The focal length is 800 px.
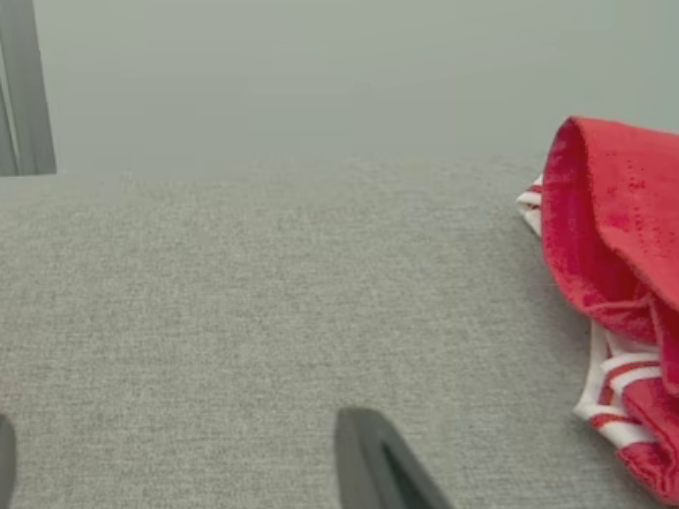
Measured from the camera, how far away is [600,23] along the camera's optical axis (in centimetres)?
72.2

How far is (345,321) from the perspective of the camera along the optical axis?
10.93 inches

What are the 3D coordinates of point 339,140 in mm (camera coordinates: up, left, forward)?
(96, 3, 727)

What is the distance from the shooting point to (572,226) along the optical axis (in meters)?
0.303

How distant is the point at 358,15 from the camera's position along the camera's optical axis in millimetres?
683

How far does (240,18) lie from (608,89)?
311 mm

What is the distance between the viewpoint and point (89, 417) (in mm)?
223

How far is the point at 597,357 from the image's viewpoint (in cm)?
26.3

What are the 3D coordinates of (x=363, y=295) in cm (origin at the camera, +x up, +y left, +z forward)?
(-1.5, -0.8, 29.4)

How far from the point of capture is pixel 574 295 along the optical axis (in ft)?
0.898

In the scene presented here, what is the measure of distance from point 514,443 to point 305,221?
0.147 meters

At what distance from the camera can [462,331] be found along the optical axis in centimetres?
27.8

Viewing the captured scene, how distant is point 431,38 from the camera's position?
0.703 meters

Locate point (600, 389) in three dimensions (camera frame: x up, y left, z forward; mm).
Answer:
(-40, -74, 253)
